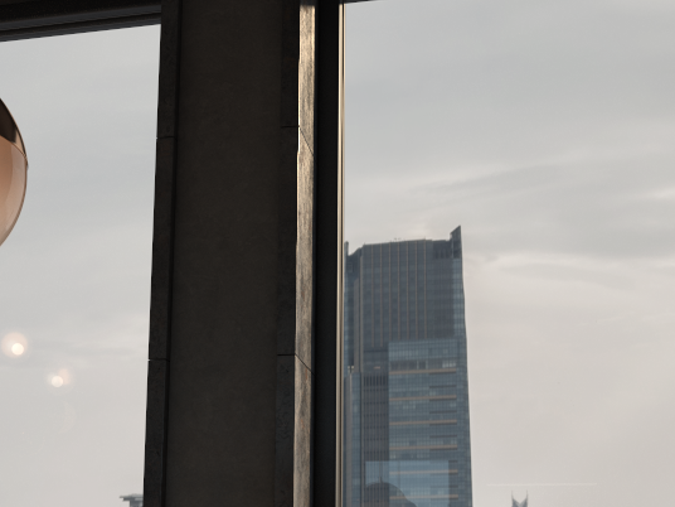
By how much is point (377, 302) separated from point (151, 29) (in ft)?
3.62

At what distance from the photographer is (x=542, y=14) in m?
3.21

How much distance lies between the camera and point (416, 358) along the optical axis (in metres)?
2.97

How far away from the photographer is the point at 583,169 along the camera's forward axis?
10.0 feet

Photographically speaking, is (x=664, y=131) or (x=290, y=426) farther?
(x=664, y=131)

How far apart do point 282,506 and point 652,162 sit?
1.33 m

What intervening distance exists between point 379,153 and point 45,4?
3.77ft

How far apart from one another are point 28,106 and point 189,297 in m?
0.97

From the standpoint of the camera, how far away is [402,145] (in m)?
3.17

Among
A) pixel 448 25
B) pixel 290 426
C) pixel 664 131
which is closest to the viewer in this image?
pixel 290 426

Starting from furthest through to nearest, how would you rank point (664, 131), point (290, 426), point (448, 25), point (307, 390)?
point (448, 25) → point (664, 131) → point (307, 390) → point (290, 426)

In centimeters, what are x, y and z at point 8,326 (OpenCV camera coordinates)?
(-96, 21, 320)

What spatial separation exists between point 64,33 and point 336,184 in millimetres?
1021

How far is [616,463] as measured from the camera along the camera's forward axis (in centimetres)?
280

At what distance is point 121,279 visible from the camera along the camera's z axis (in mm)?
3185

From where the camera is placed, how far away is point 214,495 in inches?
105

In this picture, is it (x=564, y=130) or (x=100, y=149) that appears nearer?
(x=564, y=130)

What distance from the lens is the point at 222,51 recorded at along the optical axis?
3.04 m

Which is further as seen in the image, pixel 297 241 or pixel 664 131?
pixel 664 131

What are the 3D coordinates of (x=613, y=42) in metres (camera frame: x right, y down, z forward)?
(0.73, -0.55, 3.15)

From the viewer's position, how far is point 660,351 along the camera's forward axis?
287 cm

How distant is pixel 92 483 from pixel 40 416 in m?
0.26

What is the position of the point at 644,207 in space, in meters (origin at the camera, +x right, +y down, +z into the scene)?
(0.79, -0.11, 3.00)
